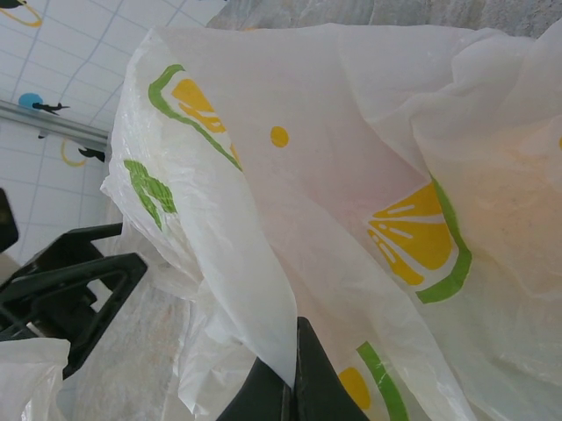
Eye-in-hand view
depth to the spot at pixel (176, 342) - 43 cm.
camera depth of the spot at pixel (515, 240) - 17 cm.
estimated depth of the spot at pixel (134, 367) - 51 cm.
